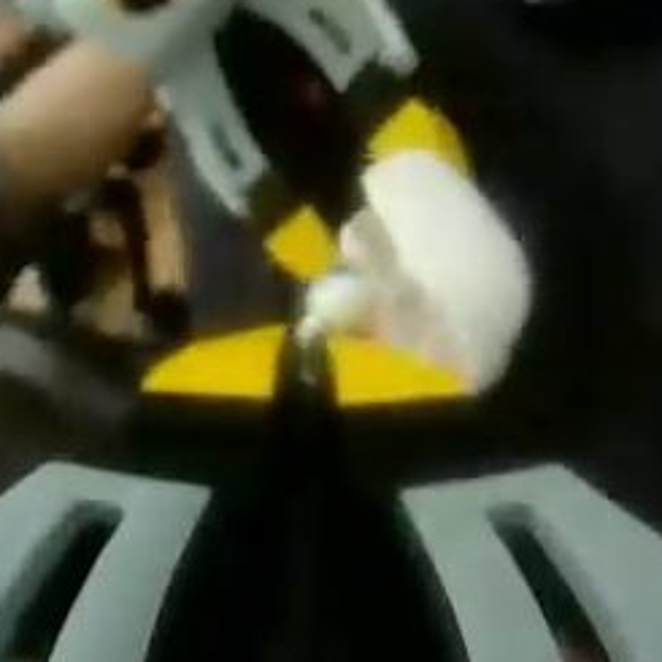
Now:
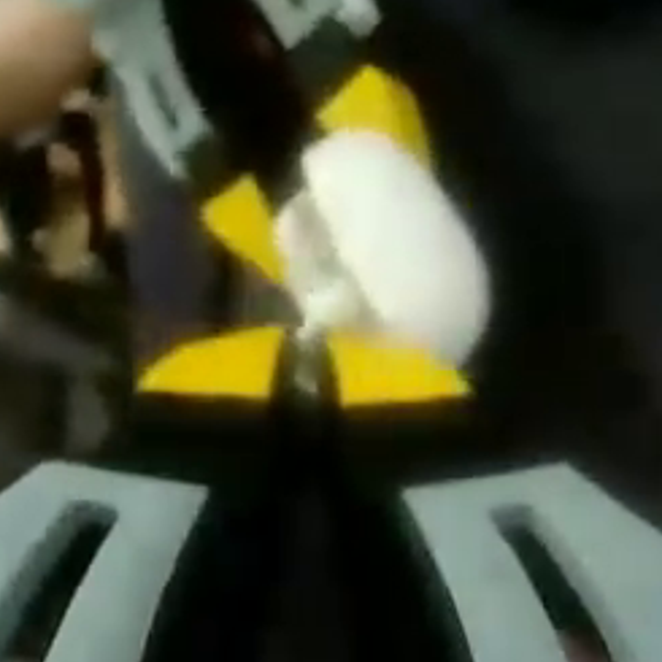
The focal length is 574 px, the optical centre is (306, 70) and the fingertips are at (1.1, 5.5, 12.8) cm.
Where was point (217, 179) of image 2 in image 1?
[278, 213]
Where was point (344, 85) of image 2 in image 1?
[390, 120]
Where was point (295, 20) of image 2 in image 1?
[344, 65]
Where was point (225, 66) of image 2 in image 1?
[280, 111]
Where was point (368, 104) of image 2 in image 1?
[414, 134]
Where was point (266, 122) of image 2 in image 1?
[321, 160]
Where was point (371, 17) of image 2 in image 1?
[410, 58]
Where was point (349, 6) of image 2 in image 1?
[390, 49]
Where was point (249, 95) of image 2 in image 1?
[303, 137]
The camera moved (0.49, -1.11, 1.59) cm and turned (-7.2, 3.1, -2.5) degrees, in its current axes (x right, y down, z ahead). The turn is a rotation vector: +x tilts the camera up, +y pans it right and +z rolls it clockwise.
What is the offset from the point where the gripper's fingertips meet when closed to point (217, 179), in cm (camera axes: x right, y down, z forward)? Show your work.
Same point in image 1: (278, 213)
Lens distortion: small
With the camera's turn undone = (278, 213) rotated by (7.2, -3.1, 2.5) degrees = (243, 137)
Parallax in y = 137 − 179 = -42 px
Pixels from centre = 137 − 70 = 67 px
Depth = (focal length × move down − pixels from centre × move ahead) / parallax = (574 × (-1.11) − 67 × 1.59) / (-42) = (-637.14 − 106.53) / (-42) = -743.67 / (-42) = 17.7 cm
Right of the camera = (x − centre x) × depth / focal length = (217 − 306) × 17.7 / 574 = -2.7 cm
Down from the camera = (y − centre y) × depth / focal length = (179 − 70) × 17.7 / 574 = 3.4 cm
From the fingertips = (right, down, depth) − fingertips = (-2.7, 3.4, 17.7) − (1.1, 5.5, 12.8) = (-3.8, -2.1, 4.9) cm
Between the fingers? no
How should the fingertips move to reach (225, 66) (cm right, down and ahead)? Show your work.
Same point in image 1: (280, 111)
Lens distortion: small
With the camera's turn undone = (280, 111) rotated by (7.2, -3.1, 2.5) degrees = (249, 37)
Parallax in y = 37 − 66 = -29 px
Pixels from centre = 37 − 70 = -33 px
Depth = (focal length × move down − pixels from centre × move ahead) / parallax = (574 × (-1.11) − (-33) × 1.59) / (-29) = (-637.14 − (-52.47)) / (-29) = -584.67 / (-29) = 20.2 cm
Right of the camera = (x − centre x) × depth / focal length = (225 − 306) × 20.2 / 574 = -2.9 cm
Down from the camera = (y − centre y) × depth / focal length = (66 − 70) × 20.2 / 574 = -0.1 cm
From the fingertips = (right, down, depth) − fingertips = (-2.9, -0.1, 20.2) − (1.1, 5.5, 12.8) = (-4.0, -5.6, 7.4) cm
Between the fingers? no
